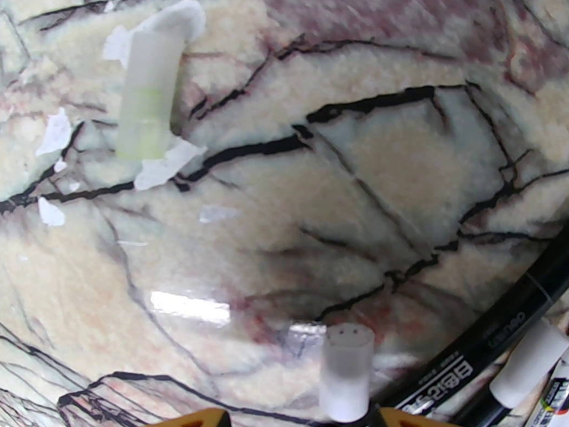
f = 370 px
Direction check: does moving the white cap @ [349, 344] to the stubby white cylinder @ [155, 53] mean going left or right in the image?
left

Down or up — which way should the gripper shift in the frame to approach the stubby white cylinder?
up

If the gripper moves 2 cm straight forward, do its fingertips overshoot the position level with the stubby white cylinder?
no

